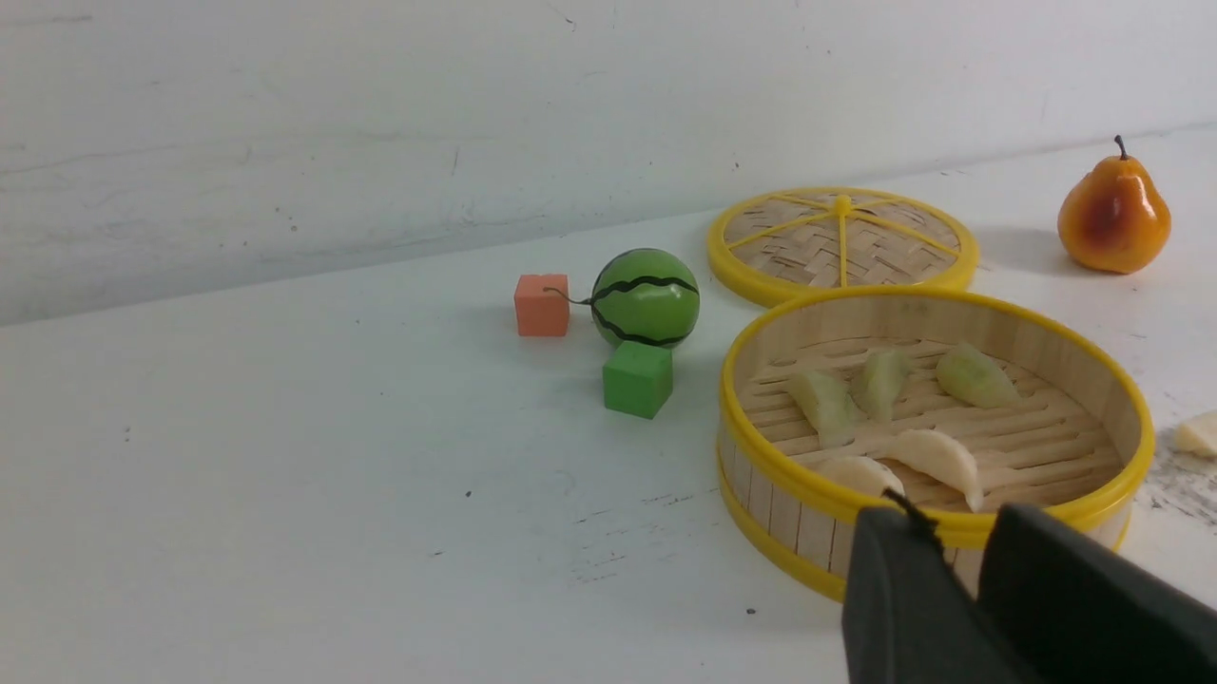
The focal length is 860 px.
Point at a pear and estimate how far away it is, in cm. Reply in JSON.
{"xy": [1115, 212], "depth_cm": 65.7}
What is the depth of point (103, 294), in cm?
72.5
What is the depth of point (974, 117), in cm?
88.1
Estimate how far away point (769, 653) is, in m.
0.398
